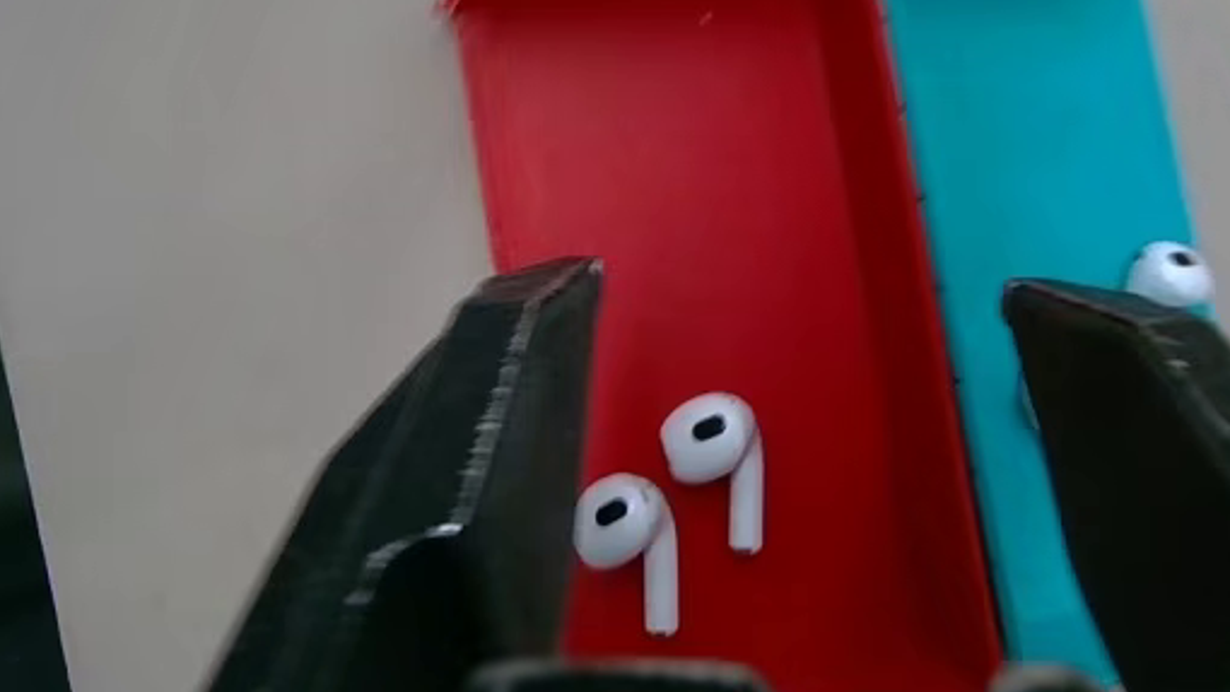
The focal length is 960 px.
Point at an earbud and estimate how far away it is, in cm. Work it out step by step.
Pixel: (712, 440)
Edges: (687, 484), (762, 465)
Apparent span = sqrt((762 - 687)^2 + (484 - 465)^2) = 77 px
Physical span: about 1.5 cm
Distance from the camera = focal length * physical span / apparent span = 960 * 1.5 / 77 = 18.7 cm
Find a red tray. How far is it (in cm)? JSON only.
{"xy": [686, 102], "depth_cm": 19.3}
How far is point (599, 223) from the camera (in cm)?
18.7
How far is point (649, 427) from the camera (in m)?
0.183
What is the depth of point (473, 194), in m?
0.182
